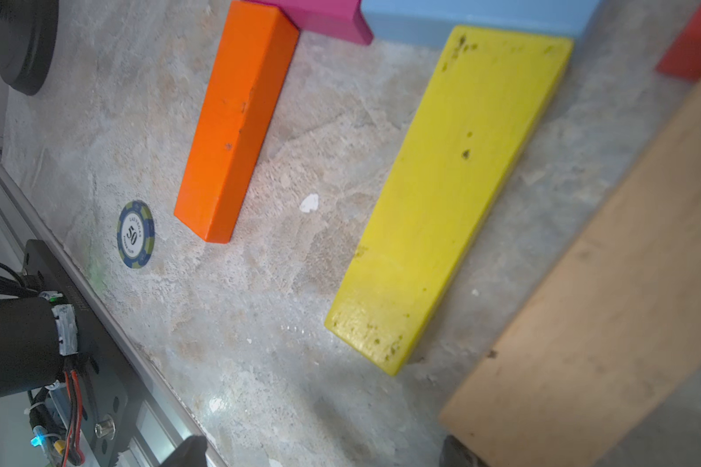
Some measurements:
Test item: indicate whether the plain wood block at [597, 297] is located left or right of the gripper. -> Right
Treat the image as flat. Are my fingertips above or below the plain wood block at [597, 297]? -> Below
